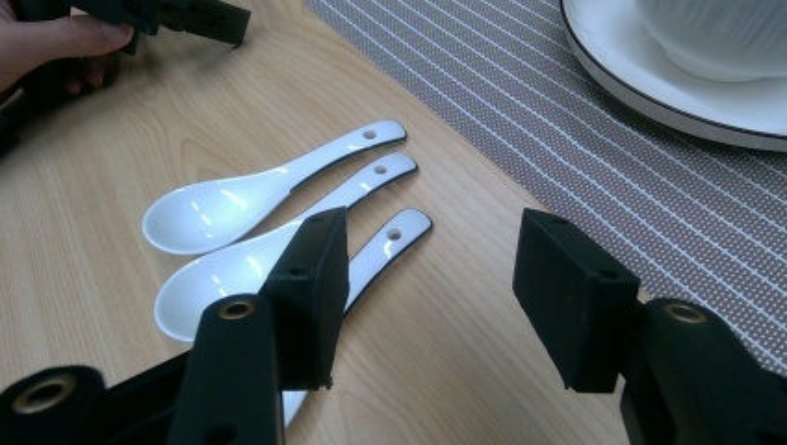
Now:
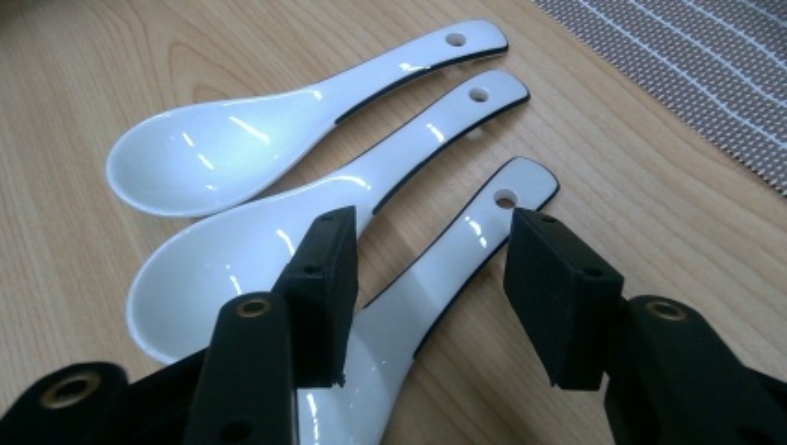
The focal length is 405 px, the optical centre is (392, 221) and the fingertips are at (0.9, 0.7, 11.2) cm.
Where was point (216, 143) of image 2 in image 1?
[212, 207]
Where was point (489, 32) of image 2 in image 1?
[392, 128]
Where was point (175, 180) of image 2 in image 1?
[185, 231]
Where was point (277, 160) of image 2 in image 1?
[252, 217]
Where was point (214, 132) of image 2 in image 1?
[211, 200]
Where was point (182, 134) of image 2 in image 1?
[191, 202]
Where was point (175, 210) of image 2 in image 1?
[184, 250]
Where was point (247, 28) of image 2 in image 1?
[236, 129]
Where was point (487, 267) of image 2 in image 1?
[385, 278]
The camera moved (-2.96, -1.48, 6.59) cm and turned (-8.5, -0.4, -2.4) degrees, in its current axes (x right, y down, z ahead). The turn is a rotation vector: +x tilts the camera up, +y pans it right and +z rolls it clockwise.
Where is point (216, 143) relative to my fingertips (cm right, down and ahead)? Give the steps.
In image 1: (212, 207)
Lens distortion: small
Without the rotation = (212, 207) rotated by (8.5, 0.4, 2.4) degrees = (214, 139)
Parallax in y = 139 - 143 = -4 px, too small to triangulate
Depth by eye: about 13.1 cm
Right of the camera = (x - centre x) * depth / focal length = (216 - 392) * 13.1 / 405 = -5.7 cm
Down from the camera = (y - centre y) * depth / focal length = (143 - 221) * 13.1 / 405 = -2.5 cm
Offset = (right, down, depth) - fingertips = (-5.7, -2.5, 13.1) - (0.9, 0.7, 11.2) = (-6.6, -3.2, 1.9) cm
If I closed now, would that point be between the fingertips? no
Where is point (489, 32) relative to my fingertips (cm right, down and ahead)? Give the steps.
In image 1: (392, 128)
Lens distortion: small
Without the rotation = (392, 128) rotated by (8.5, 0.4, 2.4) degrees = (400, 62)
Parallax in x = 400 - 489 = -89 px
Pixels from centre = 400 - 392 = 8 px
Depth = (focal length * move right - pixels from centre * move ahead) / parallax = (405 * (-2.96) - 8 * 6.59) / (-89) = (-1198.8 - 52.72) / (-89) = -1251.52 / (-89) = 14.1 cm
Right of the camera = (x - centre x) * depth / focal length = (489 - 392) * 14.1 / 405 = 3.4 cm
Down from the camera = (y - centre y) * depth / focal length = (32 - 221) * 14.1 / 405 = -6.6 cm
Offset = (right, down, depth) - fingertips = (3.4, -6.6, 14.1) - (0.9, 0.7, 11.2) = (2.5, -7.3, 2.9) cm
If I closed now, would that point be between the fingertips? no
